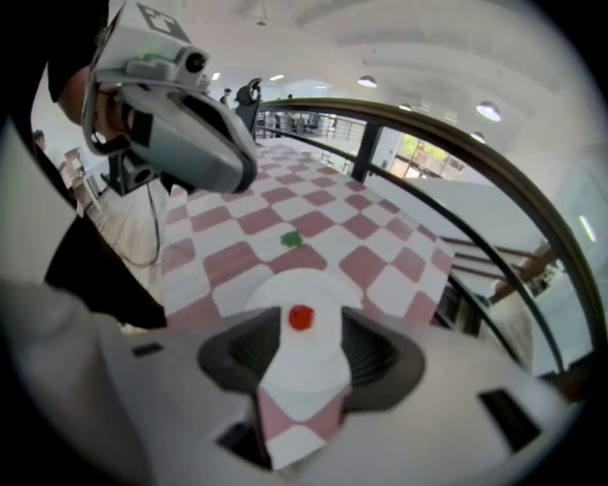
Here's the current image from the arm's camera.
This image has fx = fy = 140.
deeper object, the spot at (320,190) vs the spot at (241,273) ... spot at (320,190)
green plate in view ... no
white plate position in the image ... (303,365)
